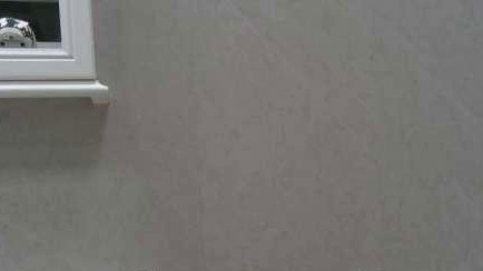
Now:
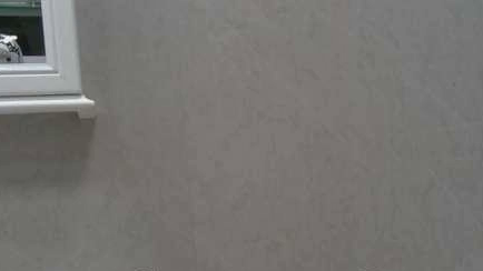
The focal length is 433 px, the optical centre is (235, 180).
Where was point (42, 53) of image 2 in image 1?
[57, 39]
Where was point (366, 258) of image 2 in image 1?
[373, 250]
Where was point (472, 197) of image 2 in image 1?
[479, 192]
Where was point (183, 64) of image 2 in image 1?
[195, 53]
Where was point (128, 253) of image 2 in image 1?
[137, 238]
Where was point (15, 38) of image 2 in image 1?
[28, 23]
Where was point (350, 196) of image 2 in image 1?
[357, 187]
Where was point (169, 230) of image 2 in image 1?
[178, 216]
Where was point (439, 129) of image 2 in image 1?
[448, 123]
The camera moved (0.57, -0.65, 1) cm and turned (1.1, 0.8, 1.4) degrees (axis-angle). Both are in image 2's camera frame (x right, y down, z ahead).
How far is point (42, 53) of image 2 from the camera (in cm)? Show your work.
Match in image 1: (57, 39)
Lens distortion: small
Corrected for the turn = (57, 39) rotated by (-1.1, -0.8, -1.4) degrees = (48, 52)
Disparity in x = 48 - 42 = 6 px, too small to triangulate
Depth by eye ≈ 71.2 cm
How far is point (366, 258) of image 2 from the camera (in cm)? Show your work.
Match in image 1: (373, 250)
Lens distortion: small
Corrected for the turn = (373, 250) rotated by (-1.1, -0.8, -1.4) degrees = (369, 255)
Disparity in x = 369 - 366 = 3 px, too small to triangulate
Depth by eye ≈ 97.7 cm
